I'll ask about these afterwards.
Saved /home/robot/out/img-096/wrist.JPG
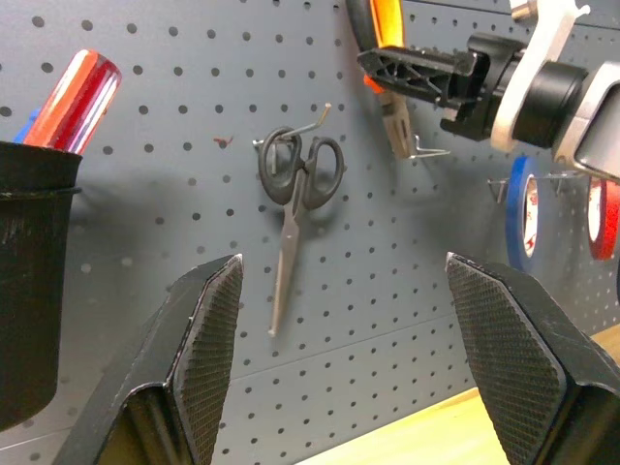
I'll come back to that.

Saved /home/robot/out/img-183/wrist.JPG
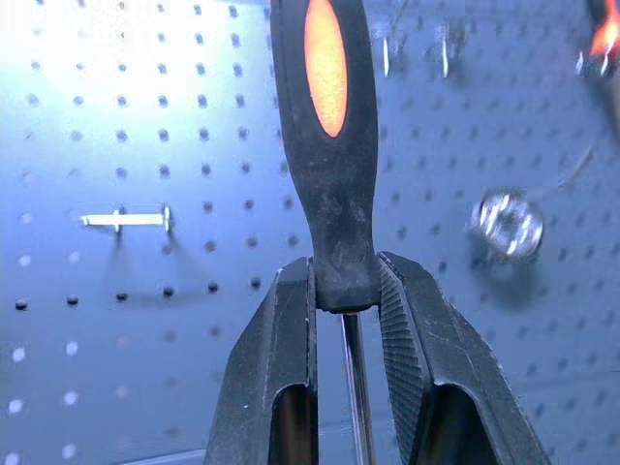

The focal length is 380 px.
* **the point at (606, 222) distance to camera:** 0.293 meters
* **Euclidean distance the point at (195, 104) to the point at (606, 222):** 0.323 meters
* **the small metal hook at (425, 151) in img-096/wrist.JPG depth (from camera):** 0.355 meters
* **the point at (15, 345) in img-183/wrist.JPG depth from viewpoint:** 0.206 meters
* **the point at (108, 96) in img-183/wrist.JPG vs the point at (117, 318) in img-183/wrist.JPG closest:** the point at (117, 318) in img-183/wrist.JPG
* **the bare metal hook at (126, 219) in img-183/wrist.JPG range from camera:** 0.233 meters
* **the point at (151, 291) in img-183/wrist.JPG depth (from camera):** 0.223 meters
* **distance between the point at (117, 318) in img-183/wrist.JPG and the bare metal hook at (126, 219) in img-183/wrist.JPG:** 0.060 meters
